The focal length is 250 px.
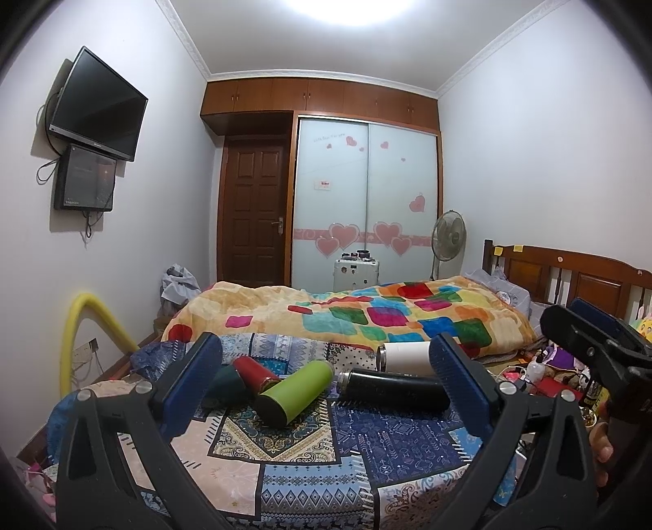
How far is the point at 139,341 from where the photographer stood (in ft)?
4.272

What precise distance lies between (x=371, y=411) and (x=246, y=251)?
272.9 cm

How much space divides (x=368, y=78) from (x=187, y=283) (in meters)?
2.646

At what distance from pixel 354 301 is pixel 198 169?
7.345ft

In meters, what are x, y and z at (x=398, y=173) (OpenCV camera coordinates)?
(0.712, -0.894, 2.321)

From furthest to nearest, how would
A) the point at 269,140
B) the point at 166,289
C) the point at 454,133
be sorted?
the point at 269,140, the point at 454,133, the point at 166,289

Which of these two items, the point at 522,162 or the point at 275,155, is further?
the point at 275,155

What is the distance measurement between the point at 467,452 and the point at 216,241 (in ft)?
10.011

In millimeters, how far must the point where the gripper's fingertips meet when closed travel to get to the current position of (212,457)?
304

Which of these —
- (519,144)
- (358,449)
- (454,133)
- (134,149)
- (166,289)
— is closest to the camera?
(358,449)

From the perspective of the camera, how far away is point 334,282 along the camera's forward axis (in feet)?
6.761

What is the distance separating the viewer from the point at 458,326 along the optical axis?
90.7 centimetres

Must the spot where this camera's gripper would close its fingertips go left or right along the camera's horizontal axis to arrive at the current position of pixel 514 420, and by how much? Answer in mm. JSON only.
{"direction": "right", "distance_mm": 56}

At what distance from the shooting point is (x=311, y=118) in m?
2.200

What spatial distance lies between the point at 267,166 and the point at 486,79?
2.529 meters

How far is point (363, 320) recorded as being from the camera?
0.925 m

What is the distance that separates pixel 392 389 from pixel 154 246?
6.125ft

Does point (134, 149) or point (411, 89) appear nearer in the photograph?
point (134, 149)

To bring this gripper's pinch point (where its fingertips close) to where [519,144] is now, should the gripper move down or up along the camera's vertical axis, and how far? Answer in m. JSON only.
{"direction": "up", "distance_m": 0.849}

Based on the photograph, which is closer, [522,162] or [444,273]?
[522,162]

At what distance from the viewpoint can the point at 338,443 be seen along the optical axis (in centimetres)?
30.1

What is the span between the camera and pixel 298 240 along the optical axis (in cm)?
233.8

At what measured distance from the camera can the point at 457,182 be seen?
208.4cm

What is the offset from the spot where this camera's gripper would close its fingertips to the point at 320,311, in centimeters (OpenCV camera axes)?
(-2.4, 14.8, 80.6)

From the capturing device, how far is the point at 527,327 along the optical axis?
33.89 inches

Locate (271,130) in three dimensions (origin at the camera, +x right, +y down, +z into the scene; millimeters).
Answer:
(-649, -1544, 2587)

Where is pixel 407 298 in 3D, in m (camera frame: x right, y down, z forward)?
(0.410, 0.181, 1.228)
